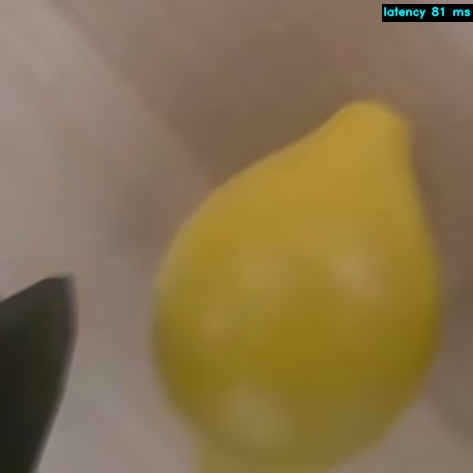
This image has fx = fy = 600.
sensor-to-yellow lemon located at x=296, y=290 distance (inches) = 3.2
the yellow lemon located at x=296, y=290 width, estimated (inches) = 1.8
